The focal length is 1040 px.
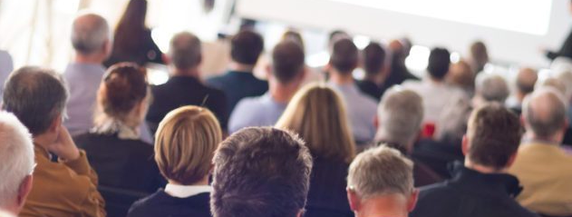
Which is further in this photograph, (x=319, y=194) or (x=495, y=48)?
(x=495, y=48)

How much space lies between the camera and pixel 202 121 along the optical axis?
10.2 ft

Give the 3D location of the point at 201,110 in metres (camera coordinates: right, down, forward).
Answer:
(-0.25, 0.01, 3.16)

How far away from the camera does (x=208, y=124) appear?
310 centimetres

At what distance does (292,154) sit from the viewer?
218cm

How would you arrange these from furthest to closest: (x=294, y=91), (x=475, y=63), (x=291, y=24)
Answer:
(x=291, y=24) → (x=475, y=63) → (x=294, y=91)

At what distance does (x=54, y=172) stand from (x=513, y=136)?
5.43ft

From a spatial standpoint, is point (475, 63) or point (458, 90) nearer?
point (458, 90)

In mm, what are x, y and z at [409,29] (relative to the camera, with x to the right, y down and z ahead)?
(1208, -773, 10141)

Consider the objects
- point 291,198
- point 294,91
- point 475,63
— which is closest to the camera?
point 291,198

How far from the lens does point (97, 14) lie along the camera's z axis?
5.54 m

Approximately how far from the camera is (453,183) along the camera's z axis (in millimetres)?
3454

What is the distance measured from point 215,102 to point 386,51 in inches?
97.4

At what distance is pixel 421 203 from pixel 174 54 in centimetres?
241

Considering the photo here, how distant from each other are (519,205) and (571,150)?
8.08 ft

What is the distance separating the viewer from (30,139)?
2543 millimetres

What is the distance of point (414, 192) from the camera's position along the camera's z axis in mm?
3021

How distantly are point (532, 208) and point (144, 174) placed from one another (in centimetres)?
164

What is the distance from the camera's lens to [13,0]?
9.83 m

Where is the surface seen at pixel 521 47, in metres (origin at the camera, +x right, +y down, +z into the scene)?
(2.34, -0.60, 10.23)

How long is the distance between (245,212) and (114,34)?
509 centimetres

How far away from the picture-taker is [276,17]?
10041mm

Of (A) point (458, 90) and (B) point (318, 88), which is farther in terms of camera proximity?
(A) point (458, 90)
